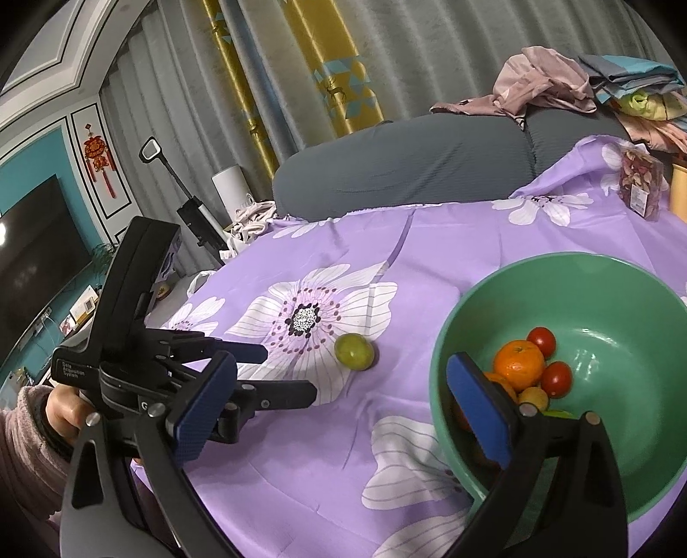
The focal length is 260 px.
<question>If you measured from the camera, would the point at 497,326 or the point at 442,415 be closer? Use a full sentence.</question>
<answer>In the comparison between the point at 497,326 and the point at 442,415, the closer to the camera is the point at 442,415.</answer>
<question>Checking: how far is the point at 311,118 from my camera right now? Use a full sentence.</question>
<answer>The distance between the lens and the point at 311,118 is 100.9cm.</answer>
<question>Quick one: the point at 428,105 or the point at 407,220, which is farther out from the camera? Use a full sentence.</question>
<answer>Of the two, the point at 407,220 and the point at 428,105, the farther is the point at 428,105.</answer>
<question>Tell me the distance from the viewpoint to the point at 464,249. Use a full sentence.</question>
<answer>In this image, the depth of the point at 464,249 is roughly 35.3cm.</answer>
<question>What is the depth value of the point at 159,382? Use a full sentence.</question>
<answer>The estimated depth of the point at 159,382 from the camera is 9.7cm.</answer>
